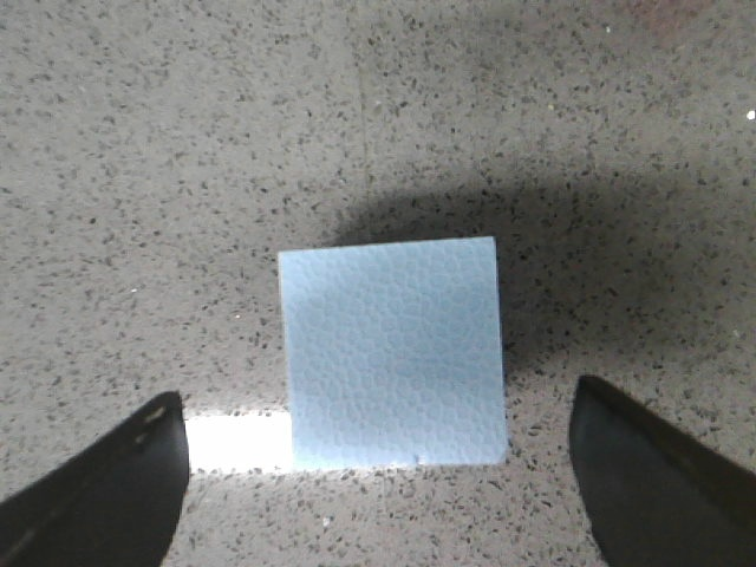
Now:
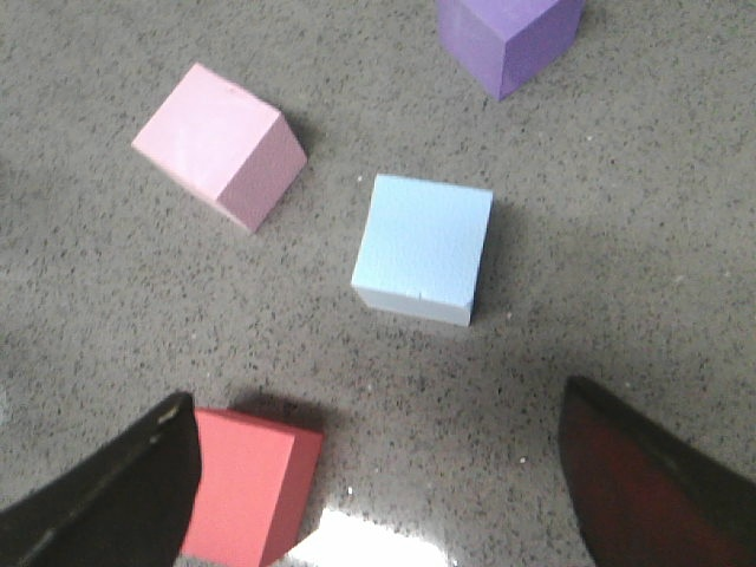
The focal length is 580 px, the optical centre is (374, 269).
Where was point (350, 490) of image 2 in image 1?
out of view
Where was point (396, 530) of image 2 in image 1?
out of view
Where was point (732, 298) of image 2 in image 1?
[201, 301]
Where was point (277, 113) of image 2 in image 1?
out of view
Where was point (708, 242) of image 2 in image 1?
[154, 232]
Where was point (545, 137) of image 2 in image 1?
out of view
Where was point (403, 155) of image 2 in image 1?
out of view
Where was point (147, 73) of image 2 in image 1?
out of view
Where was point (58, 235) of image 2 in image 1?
out of view
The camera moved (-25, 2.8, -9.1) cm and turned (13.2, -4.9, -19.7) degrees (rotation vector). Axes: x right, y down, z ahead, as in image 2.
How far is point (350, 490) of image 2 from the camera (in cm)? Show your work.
Same point in image 1: out of view, so can't triangulate
Depth ≈ 31.5 cm
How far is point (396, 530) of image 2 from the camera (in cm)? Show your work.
Same point in image 1: out of view, so can't triangulate
Depth ≈ 30.7 cm
